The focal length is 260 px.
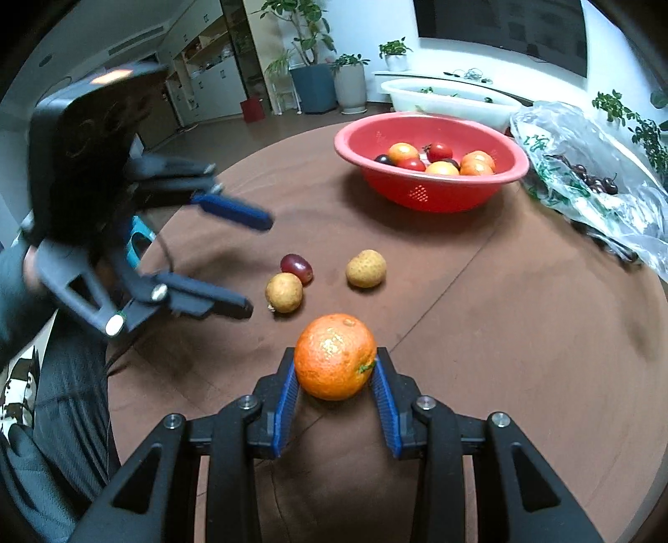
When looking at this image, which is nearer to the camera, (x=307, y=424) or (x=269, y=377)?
(x=269, y=377)

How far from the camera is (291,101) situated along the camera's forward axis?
226.5cm

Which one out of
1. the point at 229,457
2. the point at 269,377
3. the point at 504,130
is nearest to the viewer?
the point at 229,457

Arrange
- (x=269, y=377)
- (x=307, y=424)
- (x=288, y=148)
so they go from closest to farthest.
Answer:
(x=269, y=377)
(x=307, y=424)
(x=288, y=148)

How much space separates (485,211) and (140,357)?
342 millimetres

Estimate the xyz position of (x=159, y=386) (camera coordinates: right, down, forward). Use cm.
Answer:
(-13.2, 7.3, 15.0)

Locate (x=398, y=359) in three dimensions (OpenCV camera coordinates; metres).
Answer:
(0.037, 0.041, 0.142)

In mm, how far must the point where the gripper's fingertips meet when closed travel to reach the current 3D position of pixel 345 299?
54

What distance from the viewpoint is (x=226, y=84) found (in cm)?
244.7

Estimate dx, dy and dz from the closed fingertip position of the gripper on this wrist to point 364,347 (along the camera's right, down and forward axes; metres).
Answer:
(0.012, -0.011, -0.018)

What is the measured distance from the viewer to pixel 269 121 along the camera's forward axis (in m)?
2.315

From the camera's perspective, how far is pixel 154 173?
13.3 centimetres

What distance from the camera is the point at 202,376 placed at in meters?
0.152

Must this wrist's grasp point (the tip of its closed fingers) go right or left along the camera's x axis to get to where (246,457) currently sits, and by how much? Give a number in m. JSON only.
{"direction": "left", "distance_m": 0.025}

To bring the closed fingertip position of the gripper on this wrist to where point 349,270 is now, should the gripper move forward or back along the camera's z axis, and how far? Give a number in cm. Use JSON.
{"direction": "forward", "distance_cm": 4.1}

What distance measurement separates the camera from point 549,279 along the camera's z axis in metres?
0.152

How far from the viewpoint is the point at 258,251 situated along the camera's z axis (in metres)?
0.218

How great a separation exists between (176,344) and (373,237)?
182 mm

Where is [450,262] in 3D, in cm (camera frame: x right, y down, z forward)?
(8.7, -2.0, 17.8)

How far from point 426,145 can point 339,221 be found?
172 mm

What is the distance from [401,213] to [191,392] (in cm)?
22.4

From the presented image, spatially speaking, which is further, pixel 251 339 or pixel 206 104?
pixel 206 104

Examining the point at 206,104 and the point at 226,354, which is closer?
the point at 226,354

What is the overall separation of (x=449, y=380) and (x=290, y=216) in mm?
199

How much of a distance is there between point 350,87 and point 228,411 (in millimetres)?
2461

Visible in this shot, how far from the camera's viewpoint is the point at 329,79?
1768 millimetres

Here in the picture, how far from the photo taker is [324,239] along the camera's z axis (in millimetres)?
213
